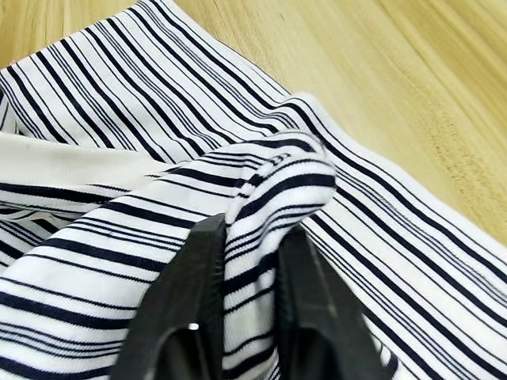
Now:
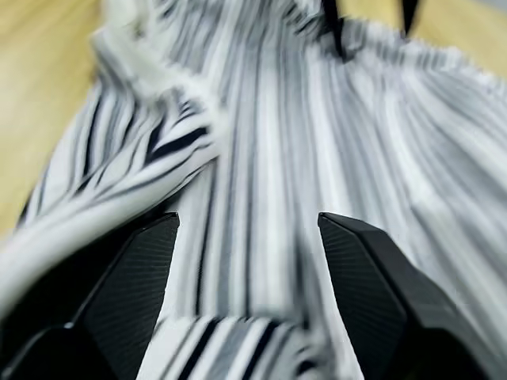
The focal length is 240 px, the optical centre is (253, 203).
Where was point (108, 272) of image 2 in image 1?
on the gripper
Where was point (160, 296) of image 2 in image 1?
on the gripper
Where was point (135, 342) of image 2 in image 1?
on the gripper
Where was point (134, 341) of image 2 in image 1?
on the gripper
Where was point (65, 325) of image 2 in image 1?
on the gripper
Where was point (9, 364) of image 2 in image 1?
on the gripper
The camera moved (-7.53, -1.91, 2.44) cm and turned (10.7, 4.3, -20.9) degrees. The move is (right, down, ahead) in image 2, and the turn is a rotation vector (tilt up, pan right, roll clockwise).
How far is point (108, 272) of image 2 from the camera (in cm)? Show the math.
Match in image 1: it moves with the camera, so can't triangulate
Estimated depth ~ 5.6 cm
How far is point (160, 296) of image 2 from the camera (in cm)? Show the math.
Match in image 1: it moves with the camera, so can't triangulate
Estimated depth ~ 8.7 cm
